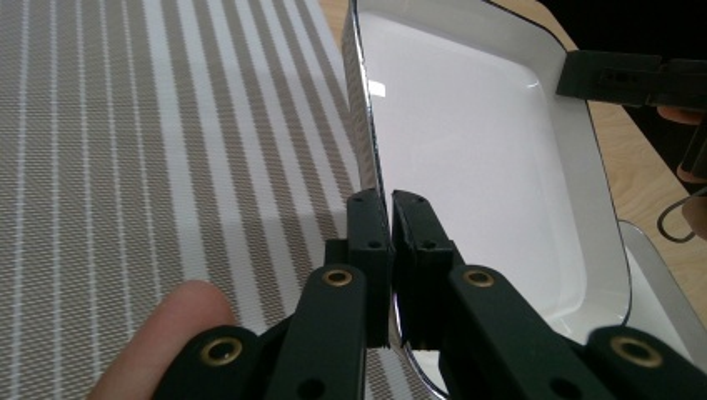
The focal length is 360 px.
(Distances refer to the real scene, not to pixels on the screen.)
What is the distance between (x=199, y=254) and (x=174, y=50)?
0.15 meters

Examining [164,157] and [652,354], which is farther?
[164,157]

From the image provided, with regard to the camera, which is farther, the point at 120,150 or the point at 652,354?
the point at 120,150

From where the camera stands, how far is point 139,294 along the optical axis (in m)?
0.17

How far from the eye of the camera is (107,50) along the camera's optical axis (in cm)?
22.2

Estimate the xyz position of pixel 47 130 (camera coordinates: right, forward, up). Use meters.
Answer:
(-0.158, 0.185, 0.036)

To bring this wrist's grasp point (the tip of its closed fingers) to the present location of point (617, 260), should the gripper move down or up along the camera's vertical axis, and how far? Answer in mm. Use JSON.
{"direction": "down", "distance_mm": 22}

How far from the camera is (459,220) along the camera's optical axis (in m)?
0.14

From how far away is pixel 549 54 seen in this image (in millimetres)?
196

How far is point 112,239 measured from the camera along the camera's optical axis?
0.570 feet

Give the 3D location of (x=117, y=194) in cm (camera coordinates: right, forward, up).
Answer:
(-12.1, 18.4, 0.3)

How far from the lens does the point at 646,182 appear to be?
461 mm

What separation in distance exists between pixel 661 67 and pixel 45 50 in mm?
331

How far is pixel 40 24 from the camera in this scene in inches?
8.32

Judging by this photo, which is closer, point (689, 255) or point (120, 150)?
point (120, 150)

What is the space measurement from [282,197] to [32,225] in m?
0.12

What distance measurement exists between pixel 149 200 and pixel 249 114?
3.49 inches

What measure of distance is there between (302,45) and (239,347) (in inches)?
11.47

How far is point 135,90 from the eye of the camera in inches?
8.55

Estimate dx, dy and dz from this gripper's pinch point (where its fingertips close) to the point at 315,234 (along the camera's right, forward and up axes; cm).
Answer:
(-3.3, 10.8, -1.3)

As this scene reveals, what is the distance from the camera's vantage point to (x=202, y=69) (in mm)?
247

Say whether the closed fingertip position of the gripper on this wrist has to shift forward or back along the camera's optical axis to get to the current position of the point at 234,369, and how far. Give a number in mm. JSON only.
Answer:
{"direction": "back", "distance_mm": 62}

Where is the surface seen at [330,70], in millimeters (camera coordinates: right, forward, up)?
(-19, 303, 109)

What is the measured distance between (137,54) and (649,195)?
55.8cm

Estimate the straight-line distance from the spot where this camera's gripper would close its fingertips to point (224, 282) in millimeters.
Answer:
111

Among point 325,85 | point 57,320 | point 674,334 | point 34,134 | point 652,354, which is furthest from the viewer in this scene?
point 674,334

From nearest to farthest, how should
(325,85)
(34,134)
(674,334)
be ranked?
(34,134) < (325,85) < (674,334)
